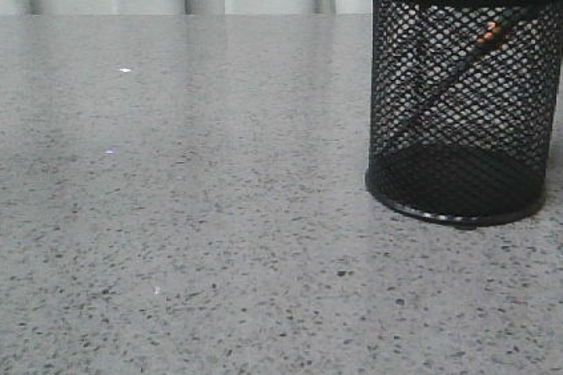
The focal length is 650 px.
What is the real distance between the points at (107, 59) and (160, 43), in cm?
8.9
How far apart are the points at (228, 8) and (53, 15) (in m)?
0.20
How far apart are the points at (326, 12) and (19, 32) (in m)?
0.33
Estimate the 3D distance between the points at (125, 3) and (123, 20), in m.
0.02
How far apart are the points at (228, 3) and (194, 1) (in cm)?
5.3
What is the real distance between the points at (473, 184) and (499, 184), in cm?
1.1
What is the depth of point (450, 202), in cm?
26.7
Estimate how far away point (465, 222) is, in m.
0.27
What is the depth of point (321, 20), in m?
0.73
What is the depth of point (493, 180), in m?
0.26
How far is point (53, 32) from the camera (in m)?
0.72
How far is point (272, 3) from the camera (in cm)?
67.1
